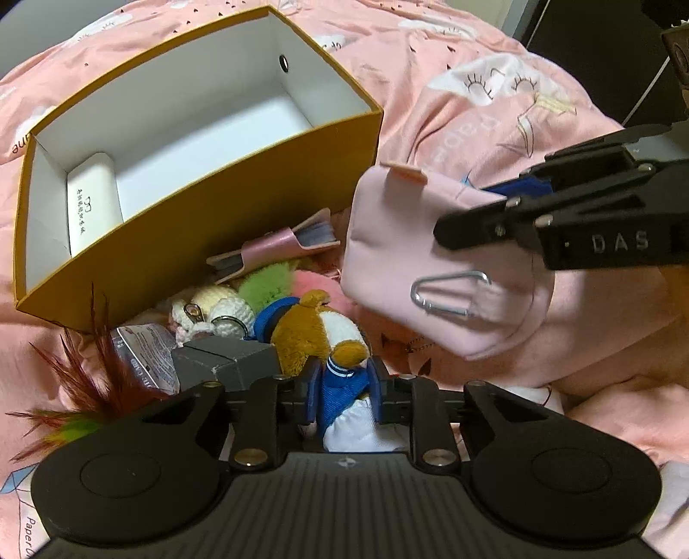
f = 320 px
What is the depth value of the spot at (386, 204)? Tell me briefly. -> From the lens, the spot at (386, 204) is about 173 mm away.
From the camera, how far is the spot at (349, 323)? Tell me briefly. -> From the lens, the spot at (349, 323) is about 167 mm away.
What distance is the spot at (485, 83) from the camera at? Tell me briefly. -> Measured from the camera, the spot at (485, 83) is 316 mm away.
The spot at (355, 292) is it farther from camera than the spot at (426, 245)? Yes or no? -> yes
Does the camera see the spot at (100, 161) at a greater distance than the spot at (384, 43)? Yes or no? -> no
